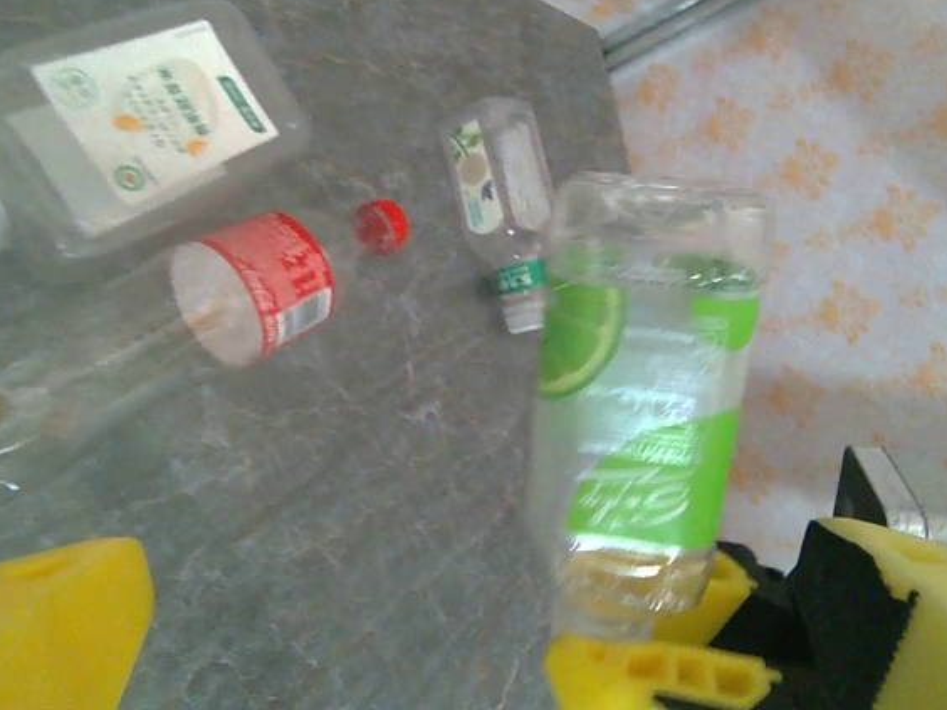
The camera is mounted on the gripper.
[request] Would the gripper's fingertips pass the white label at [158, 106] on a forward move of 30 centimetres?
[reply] yes
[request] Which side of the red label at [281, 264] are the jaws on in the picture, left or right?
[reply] right
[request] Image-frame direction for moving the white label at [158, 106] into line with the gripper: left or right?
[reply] right
